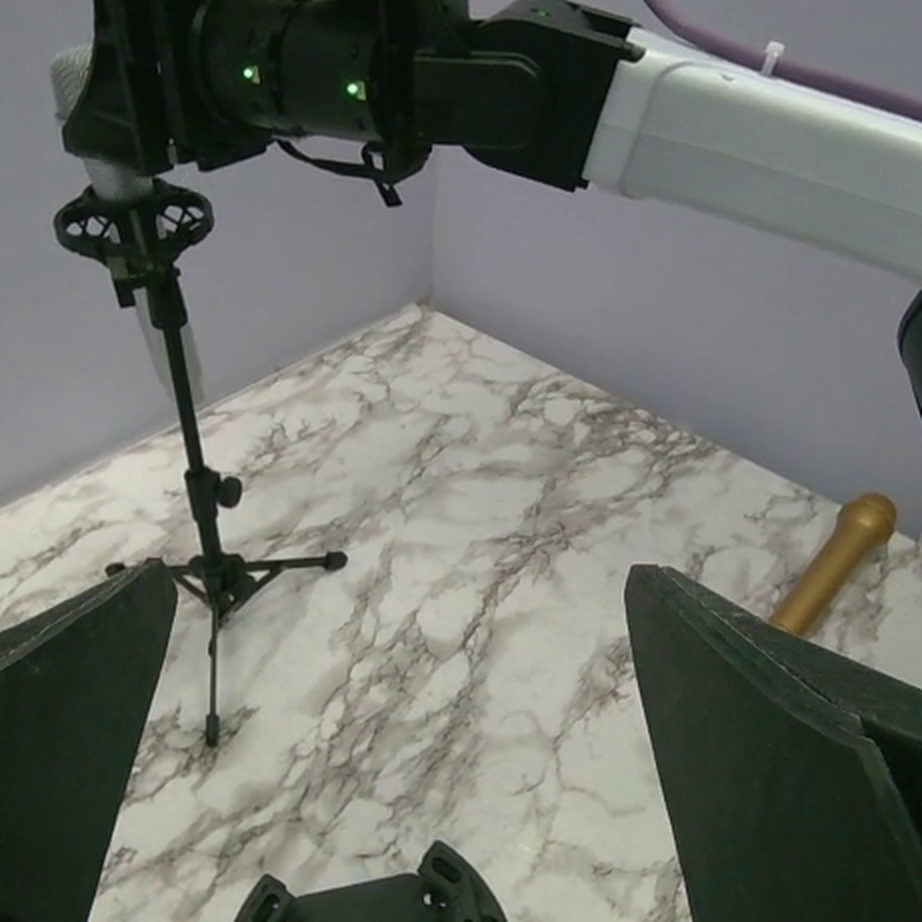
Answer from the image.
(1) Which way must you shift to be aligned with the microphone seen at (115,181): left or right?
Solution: Left
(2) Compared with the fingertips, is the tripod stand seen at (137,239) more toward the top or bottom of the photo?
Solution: Top
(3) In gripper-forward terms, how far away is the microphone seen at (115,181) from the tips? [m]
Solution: About 0.343 m
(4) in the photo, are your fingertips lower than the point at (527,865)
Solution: No
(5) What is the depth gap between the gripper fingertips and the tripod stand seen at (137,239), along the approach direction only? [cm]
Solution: About 32.7 cm
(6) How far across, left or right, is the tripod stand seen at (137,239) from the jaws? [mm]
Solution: Left: 171 mm
